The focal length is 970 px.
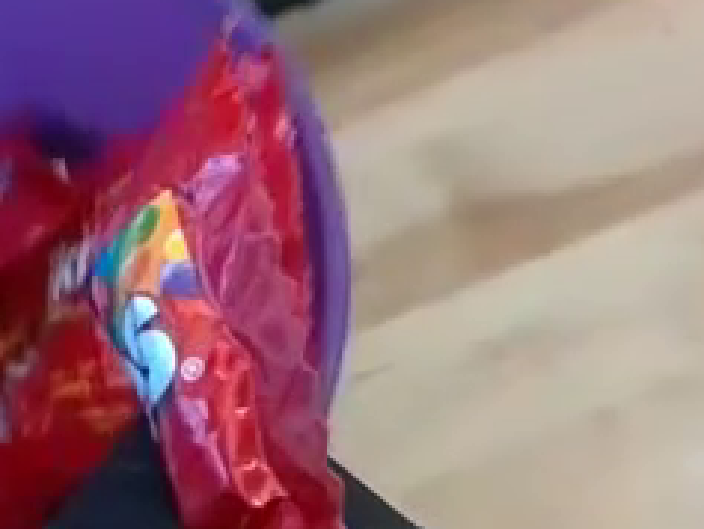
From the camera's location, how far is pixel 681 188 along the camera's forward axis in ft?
0.979

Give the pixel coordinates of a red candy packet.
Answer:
(227, 316)

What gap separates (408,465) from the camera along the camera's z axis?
0.897 feet

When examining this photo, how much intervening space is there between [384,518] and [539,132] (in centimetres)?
23.0

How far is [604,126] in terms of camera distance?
0.300 metres

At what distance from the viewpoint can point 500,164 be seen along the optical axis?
294 mm

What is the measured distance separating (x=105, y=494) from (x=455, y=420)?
20.6 cm

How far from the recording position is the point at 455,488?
0.274m

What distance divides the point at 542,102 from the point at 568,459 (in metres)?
0.101

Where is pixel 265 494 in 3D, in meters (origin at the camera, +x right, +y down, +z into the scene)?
(-0.007, 0.018, 0.074)

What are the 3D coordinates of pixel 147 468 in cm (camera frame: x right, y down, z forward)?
(-1.8, 1.8, 8.5)

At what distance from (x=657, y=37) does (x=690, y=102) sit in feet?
0.070

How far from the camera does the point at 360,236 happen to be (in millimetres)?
285

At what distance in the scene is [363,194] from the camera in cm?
28.8

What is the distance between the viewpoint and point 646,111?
0.302 metres
